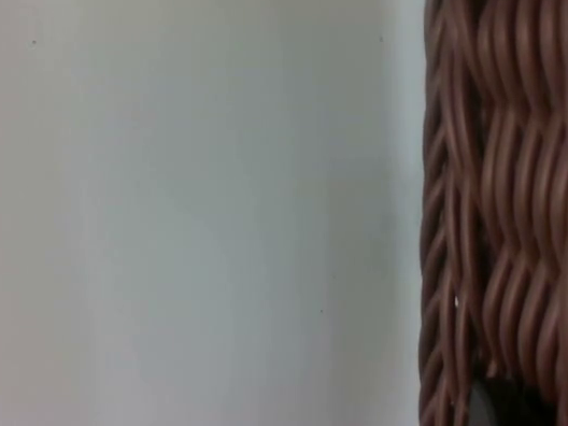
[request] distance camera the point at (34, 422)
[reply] 24.6 cm
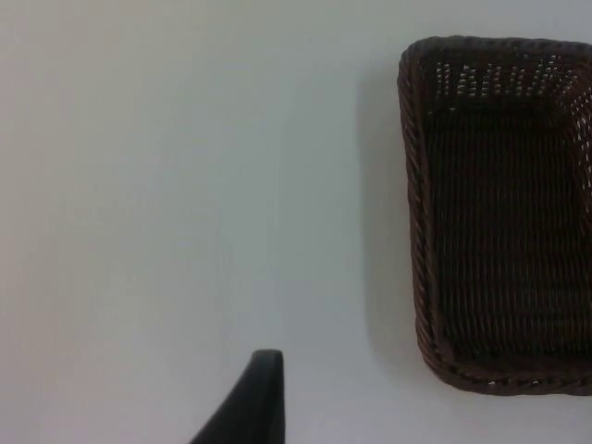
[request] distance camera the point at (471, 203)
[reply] 49.0 cm
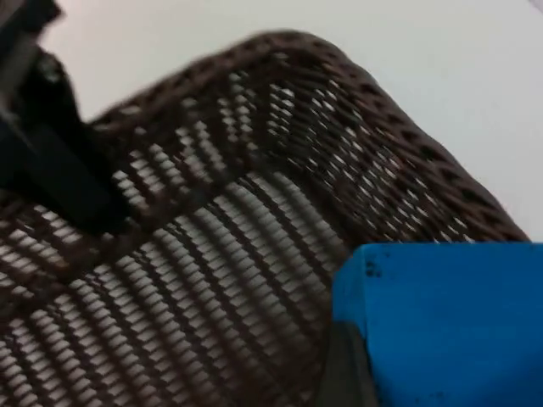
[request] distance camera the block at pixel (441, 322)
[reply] 9.7 cm
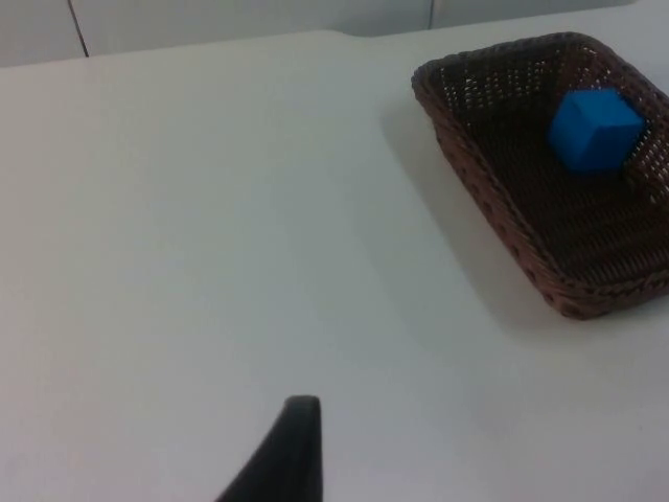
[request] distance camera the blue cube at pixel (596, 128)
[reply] 52.8 cm
